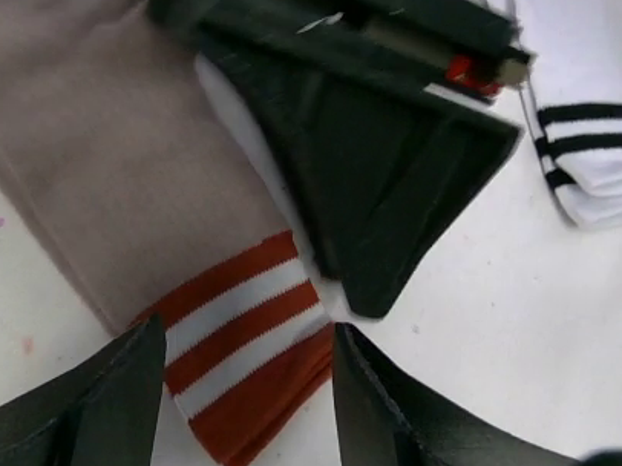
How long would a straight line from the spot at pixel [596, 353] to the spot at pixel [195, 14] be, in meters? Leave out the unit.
0.254
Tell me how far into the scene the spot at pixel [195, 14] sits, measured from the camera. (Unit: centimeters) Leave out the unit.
13.7
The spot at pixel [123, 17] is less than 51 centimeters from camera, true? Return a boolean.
True
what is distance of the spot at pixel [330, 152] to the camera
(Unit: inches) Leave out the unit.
6.8
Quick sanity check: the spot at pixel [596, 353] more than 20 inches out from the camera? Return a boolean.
False
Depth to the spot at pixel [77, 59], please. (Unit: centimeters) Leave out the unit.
21.2
